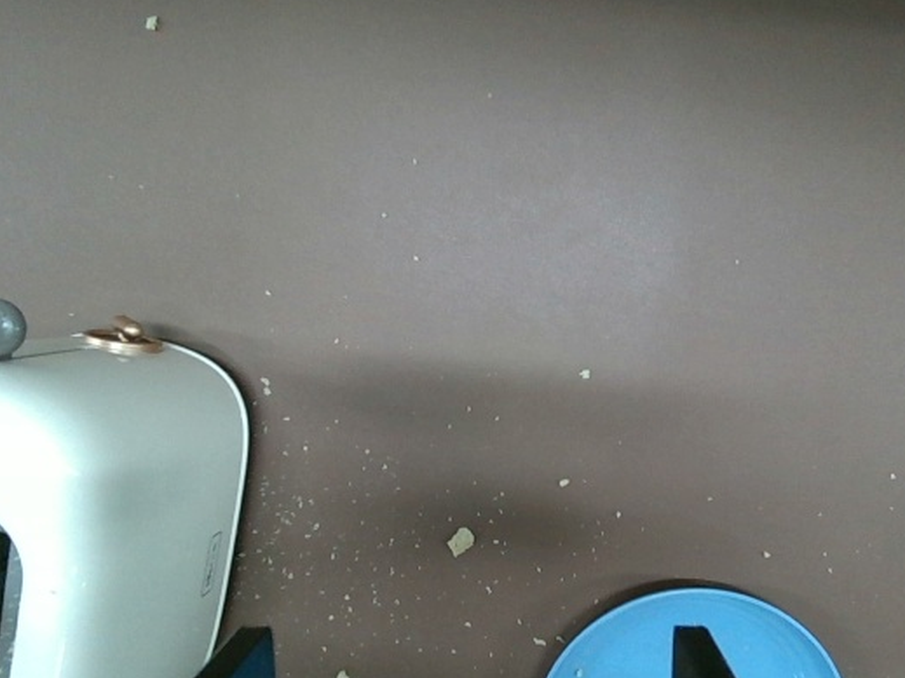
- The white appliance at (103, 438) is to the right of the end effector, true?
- No.
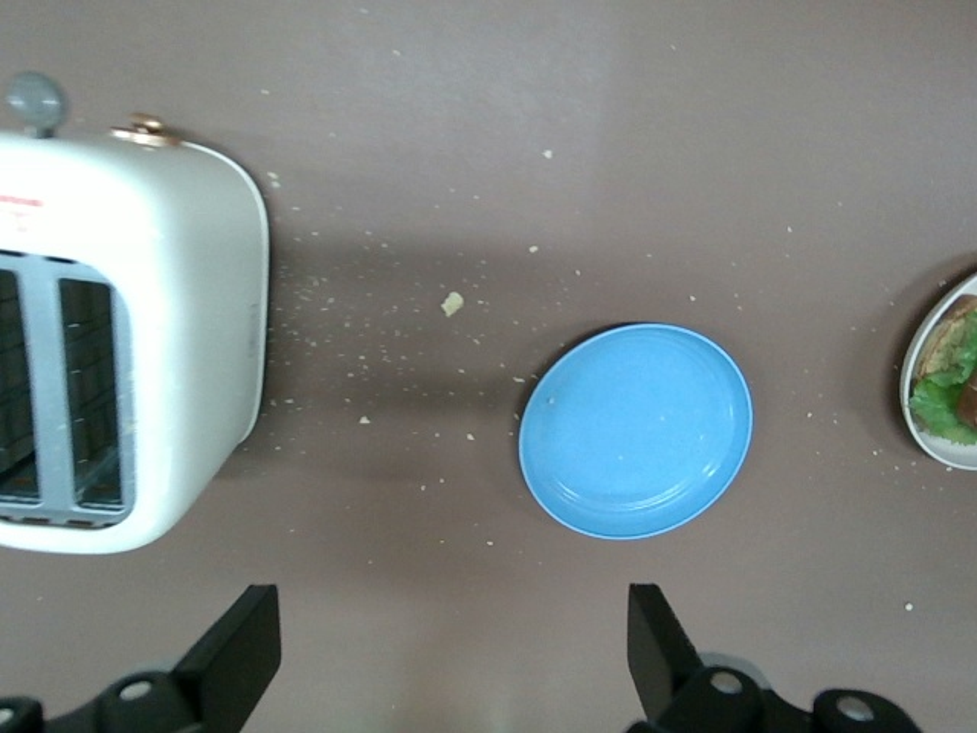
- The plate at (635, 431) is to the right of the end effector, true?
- Yes.
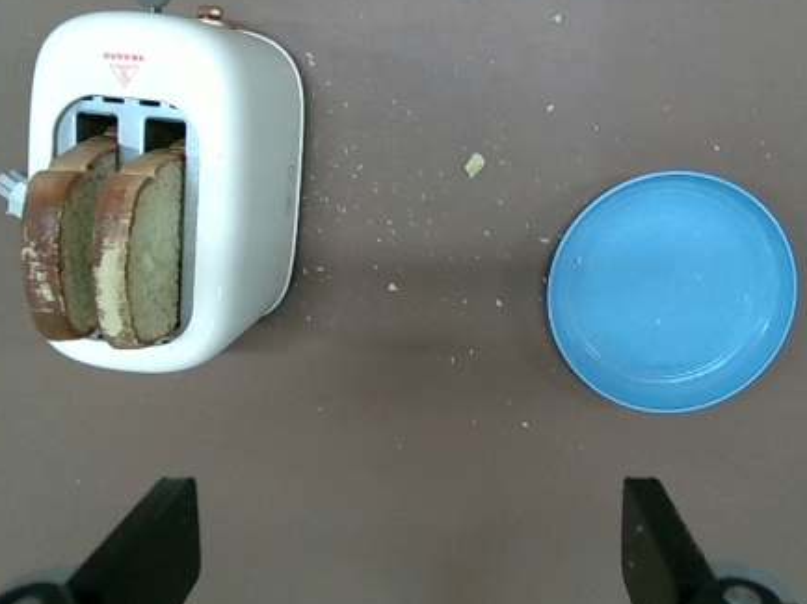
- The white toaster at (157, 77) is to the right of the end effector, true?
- No.
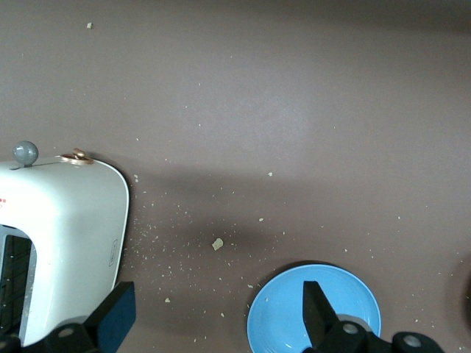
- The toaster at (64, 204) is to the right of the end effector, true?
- No.
